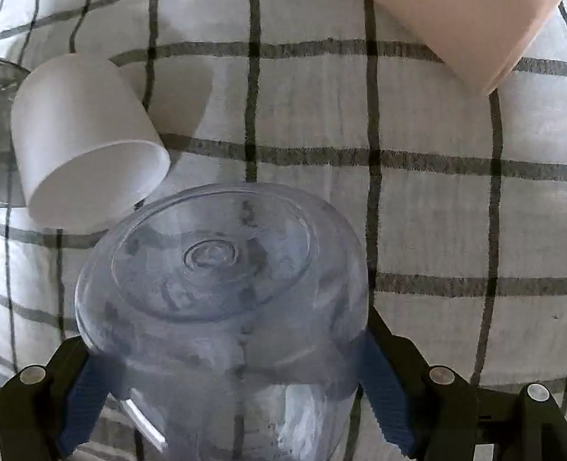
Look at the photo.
I'm wondering how far the surface at (444,295) is from the surface at (209,62). In millimeters, please. -> 159 mm.
The surface at (419,111) to the surface at (461,226), how far? In millimeters, please. -> 54 mm.
Please report the distance between the lens and the surface at (147,304). In millimeters, please. -> 85 mm.
Find the distance between the surface at (209,62) and the camera. In millimeters, please. -> 167 mm.
